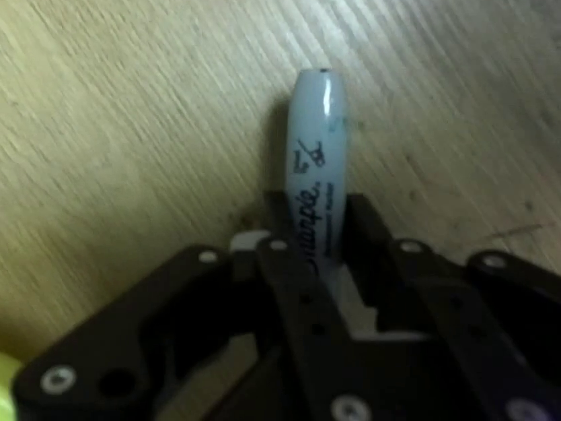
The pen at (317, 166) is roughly 0.7 inches across.
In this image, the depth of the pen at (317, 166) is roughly 6.1 inches.
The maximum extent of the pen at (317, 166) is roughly 2.4 inches.
